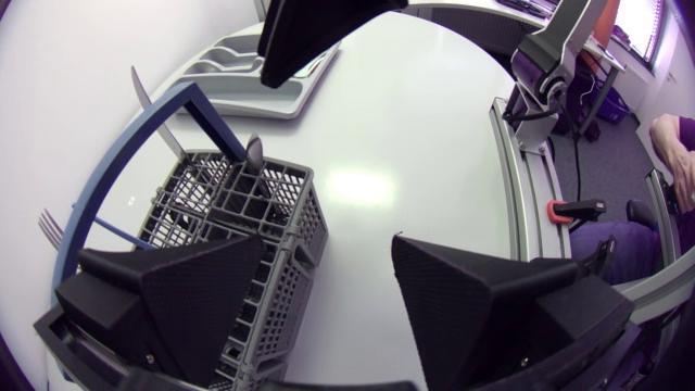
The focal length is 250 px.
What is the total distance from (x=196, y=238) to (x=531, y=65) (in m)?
0.39

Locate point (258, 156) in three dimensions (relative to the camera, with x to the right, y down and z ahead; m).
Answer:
(-0.063, -0.016, 0.191)

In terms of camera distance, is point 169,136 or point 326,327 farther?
point 326,327

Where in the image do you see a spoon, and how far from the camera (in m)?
[252,153], 0.186 m

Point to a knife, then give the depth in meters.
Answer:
(166, 135), 0.167 meters

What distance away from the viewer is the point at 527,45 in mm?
204

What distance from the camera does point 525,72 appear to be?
0.22 metres

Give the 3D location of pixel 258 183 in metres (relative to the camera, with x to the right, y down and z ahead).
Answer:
(-0.062, 0.005, 0.189)

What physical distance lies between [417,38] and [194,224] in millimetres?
635

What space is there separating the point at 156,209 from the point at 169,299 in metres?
0.20

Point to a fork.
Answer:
(49, 229)

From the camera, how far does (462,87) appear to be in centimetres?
41.7

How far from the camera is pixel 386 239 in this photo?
27.3 centimetres

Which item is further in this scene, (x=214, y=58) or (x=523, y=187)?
(x=214, y=58)

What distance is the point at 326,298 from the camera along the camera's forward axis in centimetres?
24.2

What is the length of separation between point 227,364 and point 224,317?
9.5 cm

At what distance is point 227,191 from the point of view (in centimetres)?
18.4

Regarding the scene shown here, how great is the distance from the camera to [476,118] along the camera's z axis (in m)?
0.37

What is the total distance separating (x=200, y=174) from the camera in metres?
0.20

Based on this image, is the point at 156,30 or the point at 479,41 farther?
the point at 479,41
